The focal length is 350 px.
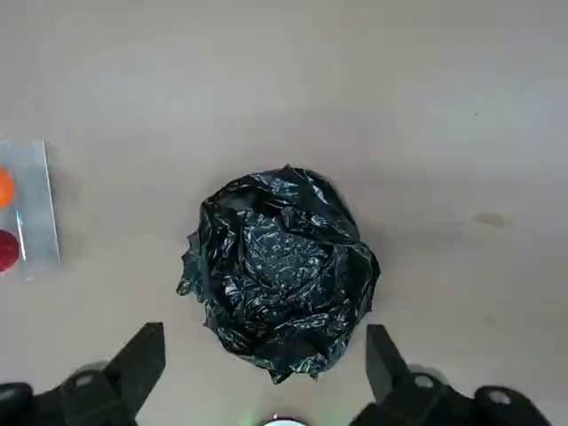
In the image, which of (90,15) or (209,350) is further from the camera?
(209,350)

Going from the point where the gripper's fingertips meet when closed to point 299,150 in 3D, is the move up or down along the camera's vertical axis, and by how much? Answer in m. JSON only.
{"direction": "up", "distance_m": 0.168}

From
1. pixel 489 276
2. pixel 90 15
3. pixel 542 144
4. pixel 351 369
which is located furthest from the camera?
pixel 351 369

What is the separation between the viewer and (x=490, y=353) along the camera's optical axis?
2.257ft

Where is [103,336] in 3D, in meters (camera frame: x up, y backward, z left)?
(-0.238, -0.683, 0.364)

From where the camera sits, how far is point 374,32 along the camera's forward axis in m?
0.554

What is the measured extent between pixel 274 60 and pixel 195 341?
1.785 ft

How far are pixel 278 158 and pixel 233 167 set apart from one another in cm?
7.9

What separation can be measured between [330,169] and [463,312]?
1.271ft

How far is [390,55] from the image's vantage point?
562mm

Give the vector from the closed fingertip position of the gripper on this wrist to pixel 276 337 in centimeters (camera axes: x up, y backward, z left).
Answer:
(-17.3, -48.5, 0.9)

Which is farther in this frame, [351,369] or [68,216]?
[351,369]

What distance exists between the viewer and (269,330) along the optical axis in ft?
2.163

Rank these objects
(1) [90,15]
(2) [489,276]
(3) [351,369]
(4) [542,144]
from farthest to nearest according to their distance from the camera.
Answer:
(3) [351,369], (2) [489,276], (4) [542,144], (1) [90,15]

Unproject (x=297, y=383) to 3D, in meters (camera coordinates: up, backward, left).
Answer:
(-0.342, -0.707, -0.025)

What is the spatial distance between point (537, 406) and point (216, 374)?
2.201 feet

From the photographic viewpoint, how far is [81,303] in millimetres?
666

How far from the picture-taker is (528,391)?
0.707 meters

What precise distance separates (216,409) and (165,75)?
2.172ft

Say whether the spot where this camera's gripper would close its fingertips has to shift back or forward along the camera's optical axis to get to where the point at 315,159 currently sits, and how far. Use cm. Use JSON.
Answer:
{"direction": "forward", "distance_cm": 44.5}

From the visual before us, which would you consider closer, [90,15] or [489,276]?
[90,15]

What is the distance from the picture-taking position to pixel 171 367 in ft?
2.295

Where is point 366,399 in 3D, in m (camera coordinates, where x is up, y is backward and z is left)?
(-0.380, -0.715, -0.170)

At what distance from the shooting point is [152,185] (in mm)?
613

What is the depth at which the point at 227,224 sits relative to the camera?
0.603 meters

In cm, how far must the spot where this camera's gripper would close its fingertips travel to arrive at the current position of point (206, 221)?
44.4

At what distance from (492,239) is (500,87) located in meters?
0.267
